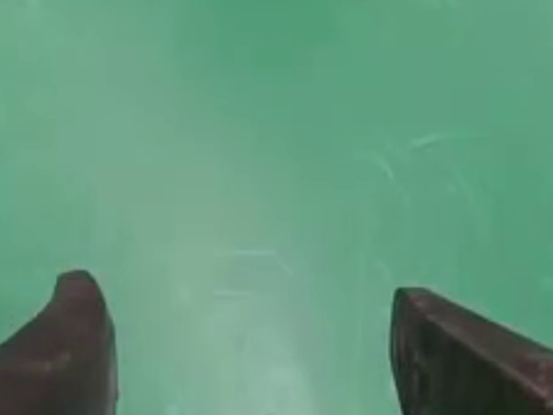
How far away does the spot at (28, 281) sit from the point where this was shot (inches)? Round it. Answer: 8
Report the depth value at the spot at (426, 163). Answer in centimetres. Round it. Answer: 26
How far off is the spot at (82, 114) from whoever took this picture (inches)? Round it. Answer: 9
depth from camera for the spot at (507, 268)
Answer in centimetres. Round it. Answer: 25
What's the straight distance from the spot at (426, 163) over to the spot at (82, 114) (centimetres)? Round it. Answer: 11
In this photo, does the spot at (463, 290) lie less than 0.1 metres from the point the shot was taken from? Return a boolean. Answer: False
